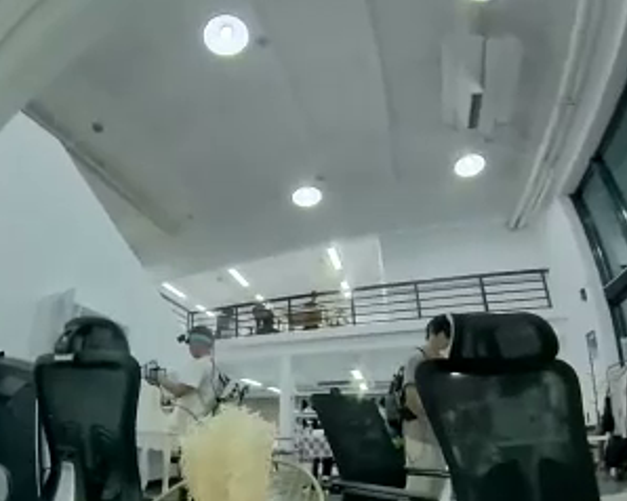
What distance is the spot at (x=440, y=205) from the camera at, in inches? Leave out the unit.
202.2
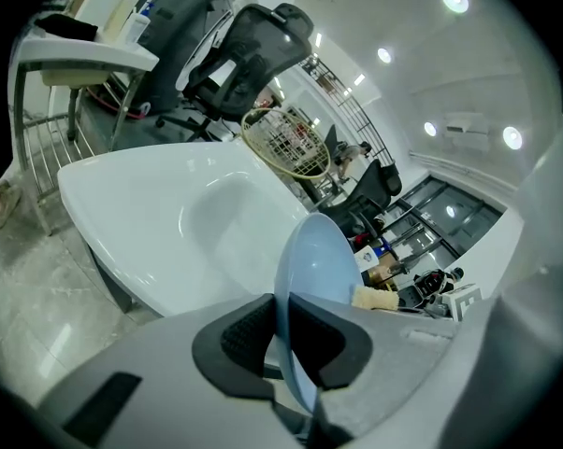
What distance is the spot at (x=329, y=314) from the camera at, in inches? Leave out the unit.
2.8
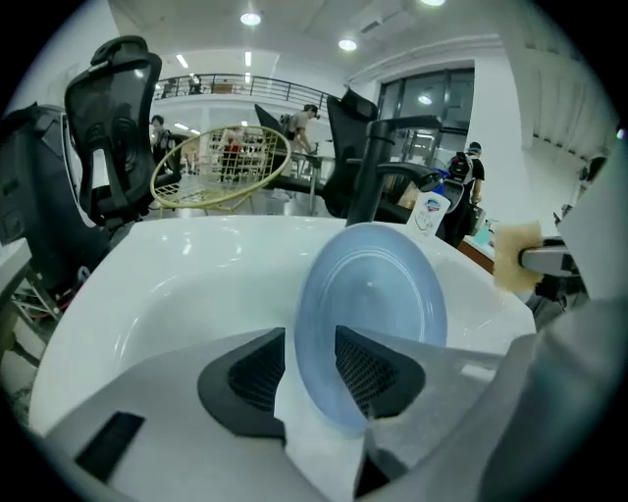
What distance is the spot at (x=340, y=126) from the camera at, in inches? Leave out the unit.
25.0
